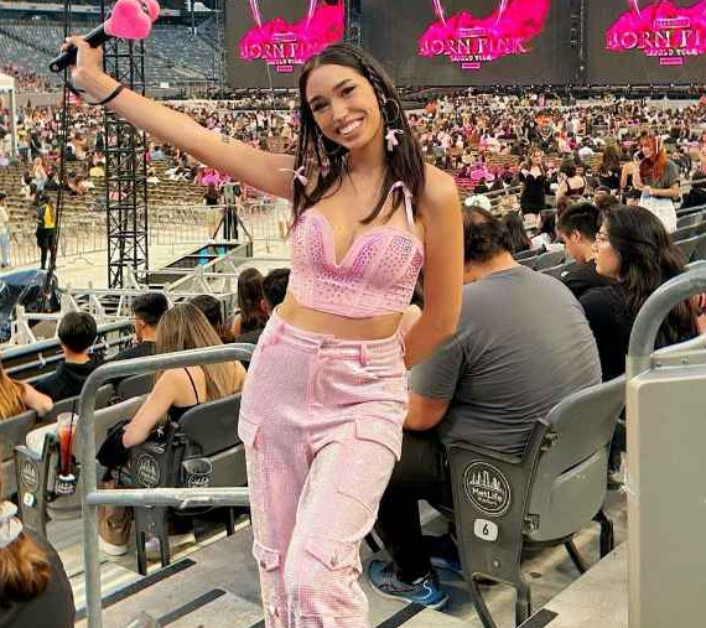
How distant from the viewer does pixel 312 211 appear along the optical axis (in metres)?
1.57

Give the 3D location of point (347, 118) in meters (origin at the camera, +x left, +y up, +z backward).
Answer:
(0.01, 0.28, -1.57)

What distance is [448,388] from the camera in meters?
2.37

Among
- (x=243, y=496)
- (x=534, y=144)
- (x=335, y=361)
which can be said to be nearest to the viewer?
(x=335, y=361)

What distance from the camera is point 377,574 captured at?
100 inches

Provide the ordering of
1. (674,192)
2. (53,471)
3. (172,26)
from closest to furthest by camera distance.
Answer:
(53,471)
(674,192)
(172,26)

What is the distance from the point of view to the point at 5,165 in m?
17.3

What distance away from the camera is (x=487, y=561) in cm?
232

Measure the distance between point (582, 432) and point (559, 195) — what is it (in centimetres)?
744

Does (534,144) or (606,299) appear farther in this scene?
(534,144)

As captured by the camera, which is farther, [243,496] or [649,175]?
[649,175]

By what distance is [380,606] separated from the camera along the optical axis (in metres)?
2.45

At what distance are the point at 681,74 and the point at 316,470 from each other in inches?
774

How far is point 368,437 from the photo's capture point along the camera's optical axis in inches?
59.3

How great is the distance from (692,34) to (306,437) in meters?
19.7

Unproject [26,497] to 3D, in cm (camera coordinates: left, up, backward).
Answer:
(99, -56, -330)

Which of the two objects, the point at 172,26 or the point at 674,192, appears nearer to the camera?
the point at 674,192

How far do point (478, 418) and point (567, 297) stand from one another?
1.18 feet

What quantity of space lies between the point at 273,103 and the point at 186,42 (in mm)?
11228

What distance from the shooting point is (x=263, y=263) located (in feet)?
40.2

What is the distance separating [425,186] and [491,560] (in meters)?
1.04

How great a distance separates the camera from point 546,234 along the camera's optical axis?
25.0 ft

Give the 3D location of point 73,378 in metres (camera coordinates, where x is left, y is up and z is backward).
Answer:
(1.08, -0.25, -4.21)
